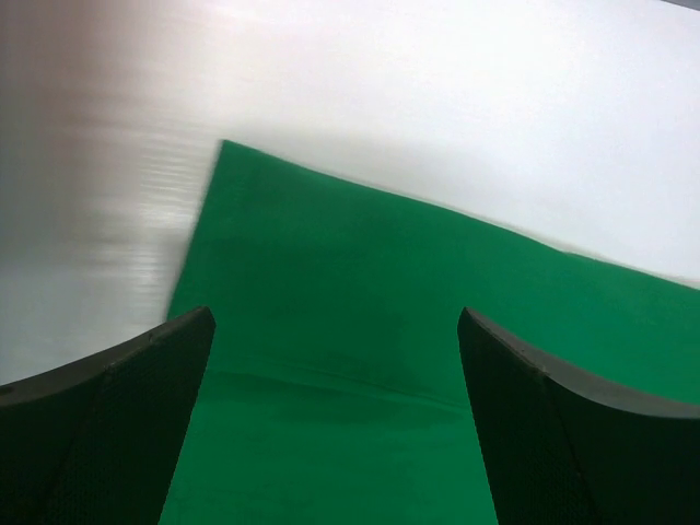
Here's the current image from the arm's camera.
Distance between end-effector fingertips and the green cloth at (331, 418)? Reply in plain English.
It measures 10.6 cm.
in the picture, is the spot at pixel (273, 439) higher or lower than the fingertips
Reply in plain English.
In the picture, the spot at pixel (273, 439) appears lower than the fingertips.
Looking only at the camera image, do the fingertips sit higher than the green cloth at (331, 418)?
Yes.
